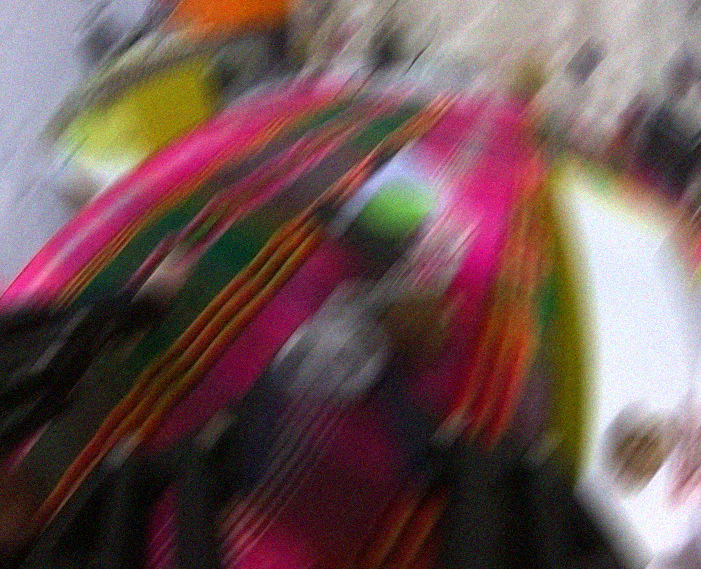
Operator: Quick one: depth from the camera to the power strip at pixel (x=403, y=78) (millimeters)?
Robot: 398mm
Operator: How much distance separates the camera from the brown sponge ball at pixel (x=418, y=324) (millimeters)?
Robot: 126mm
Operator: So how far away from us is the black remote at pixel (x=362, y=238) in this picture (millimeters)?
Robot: 154mm
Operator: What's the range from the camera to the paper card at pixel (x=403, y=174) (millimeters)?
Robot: 191mm
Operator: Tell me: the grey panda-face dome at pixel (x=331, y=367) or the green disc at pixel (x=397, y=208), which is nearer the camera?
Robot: the grey panda-face dome
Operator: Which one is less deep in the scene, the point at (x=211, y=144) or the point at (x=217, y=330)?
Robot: the point at (x=217, y=330)
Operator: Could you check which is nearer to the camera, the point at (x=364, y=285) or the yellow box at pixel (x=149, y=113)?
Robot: the point at (x=364, y=285)
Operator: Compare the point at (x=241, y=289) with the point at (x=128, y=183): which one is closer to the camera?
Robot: the point at (x=241, y=289)
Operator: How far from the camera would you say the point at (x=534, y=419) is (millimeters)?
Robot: 111mm
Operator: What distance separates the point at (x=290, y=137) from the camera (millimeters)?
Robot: 297mm
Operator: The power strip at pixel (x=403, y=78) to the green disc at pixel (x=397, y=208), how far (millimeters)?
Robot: 370mm
